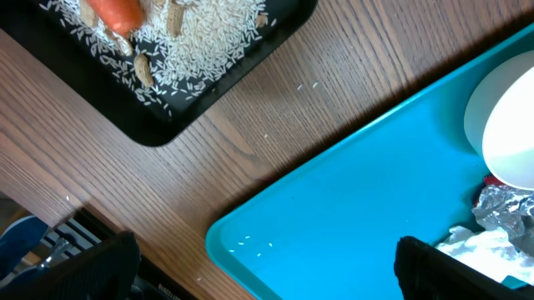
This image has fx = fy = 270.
* **gap fingertips the black tray seen at column 145, row 122:** 198 millimeters
* **side offset from the gripper to the teal tray seen at column 388, row 187:** Right by 127 millimeters
* **end effector approach distance the carrot seen at column 119, row 12:** 139 millimeters
* **required vertical end effector shift to the carrot seen at column 119, row 12, wrist frame:** Up by 76 millimeters
* **lateral correction for the carrot seen at column 119, row 12:** Left by 103 millimeters
* **the teal tray seen at column 388, row 187 approach-axis distance ahead of gripper:** 168 millimeters
